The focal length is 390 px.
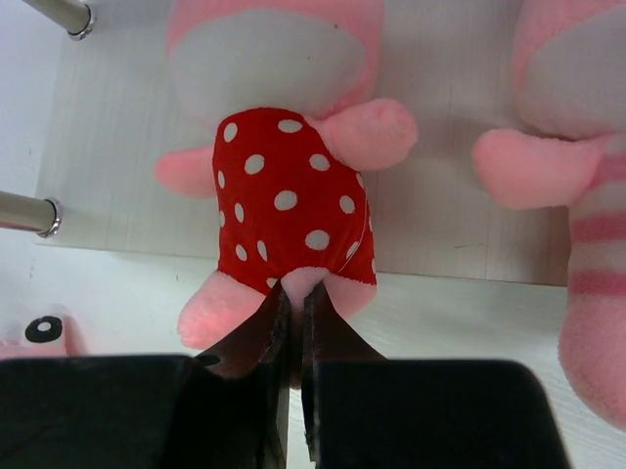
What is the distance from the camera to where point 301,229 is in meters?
0.134

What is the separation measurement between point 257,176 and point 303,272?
38 mm

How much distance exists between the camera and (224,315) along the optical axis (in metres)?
0.157

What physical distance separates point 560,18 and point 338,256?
103mm

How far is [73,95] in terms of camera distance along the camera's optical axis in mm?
294

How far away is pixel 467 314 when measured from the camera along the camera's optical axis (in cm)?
23.6

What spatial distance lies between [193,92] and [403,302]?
175mm

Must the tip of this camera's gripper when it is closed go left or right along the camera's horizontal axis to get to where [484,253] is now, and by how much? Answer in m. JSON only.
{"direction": "right", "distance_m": 0.083}

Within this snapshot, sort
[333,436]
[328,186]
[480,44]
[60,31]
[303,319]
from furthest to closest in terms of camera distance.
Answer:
[60,31]
[480,44]
[328,186]
[303,319]
[333,436]

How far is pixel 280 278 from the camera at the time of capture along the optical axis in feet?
0.449

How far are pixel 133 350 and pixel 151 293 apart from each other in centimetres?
5.0

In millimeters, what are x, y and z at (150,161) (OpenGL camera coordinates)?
(-110, 51, -258)

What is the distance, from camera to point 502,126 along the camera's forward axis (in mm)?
181

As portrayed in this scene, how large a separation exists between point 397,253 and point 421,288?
6.8 cm

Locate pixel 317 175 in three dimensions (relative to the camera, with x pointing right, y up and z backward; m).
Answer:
(0.001, 0.022, -0.138)

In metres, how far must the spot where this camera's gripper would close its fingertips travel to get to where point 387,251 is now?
0.062

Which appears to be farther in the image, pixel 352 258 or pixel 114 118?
pixel 114 118

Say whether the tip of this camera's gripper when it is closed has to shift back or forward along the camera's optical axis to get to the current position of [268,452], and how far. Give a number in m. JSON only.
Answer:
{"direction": "back", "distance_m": 0.080}

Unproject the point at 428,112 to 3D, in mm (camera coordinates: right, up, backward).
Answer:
(58, 63, -195)

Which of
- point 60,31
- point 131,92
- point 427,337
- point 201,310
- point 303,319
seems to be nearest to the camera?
point 303,319

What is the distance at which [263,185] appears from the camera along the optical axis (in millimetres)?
138

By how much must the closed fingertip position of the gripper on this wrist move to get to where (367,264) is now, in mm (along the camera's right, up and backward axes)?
(26, 9, -2)

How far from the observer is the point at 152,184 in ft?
0.835

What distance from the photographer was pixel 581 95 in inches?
4.84

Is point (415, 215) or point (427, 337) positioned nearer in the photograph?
point (415, 215)

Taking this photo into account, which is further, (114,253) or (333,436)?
(114,253)

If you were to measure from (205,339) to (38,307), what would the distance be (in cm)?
30.8
